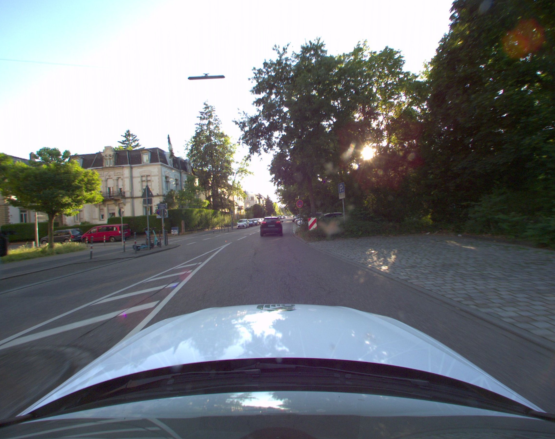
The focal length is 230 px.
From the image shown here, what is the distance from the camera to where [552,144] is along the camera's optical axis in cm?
859

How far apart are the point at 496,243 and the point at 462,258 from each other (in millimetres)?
3710

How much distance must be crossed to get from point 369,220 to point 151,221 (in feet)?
81.5

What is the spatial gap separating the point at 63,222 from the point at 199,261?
135 feet

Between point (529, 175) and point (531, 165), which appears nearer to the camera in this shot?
point (531, 165)

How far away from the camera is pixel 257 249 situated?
1137 centimetres

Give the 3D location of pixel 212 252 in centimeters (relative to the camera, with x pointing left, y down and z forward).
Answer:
(295, 145, 1052)

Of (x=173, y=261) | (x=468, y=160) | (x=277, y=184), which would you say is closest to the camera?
(x=173, y=261)

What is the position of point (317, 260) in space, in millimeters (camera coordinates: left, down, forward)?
(-1367, 1394, 8145)

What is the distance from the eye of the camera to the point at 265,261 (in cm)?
805

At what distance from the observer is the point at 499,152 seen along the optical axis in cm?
982

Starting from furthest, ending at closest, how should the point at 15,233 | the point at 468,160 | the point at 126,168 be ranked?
1. the point at 126,168
2. the point at 468,160
3. the point at 15,233

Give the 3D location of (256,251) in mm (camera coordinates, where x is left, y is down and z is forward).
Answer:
(962, 1418, 10476)

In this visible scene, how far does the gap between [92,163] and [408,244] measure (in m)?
43.7

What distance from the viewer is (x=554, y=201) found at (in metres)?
7.13

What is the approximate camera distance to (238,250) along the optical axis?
1107 centimetres

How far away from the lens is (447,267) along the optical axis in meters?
6.14

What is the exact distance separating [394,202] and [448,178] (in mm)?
4242

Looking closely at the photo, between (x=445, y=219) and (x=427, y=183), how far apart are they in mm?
2340

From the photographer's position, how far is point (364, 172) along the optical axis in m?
14.5

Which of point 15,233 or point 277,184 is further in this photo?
point 277,184

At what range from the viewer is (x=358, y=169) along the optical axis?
1543cm

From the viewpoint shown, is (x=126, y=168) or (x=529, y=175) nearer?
(x=529, y=175)
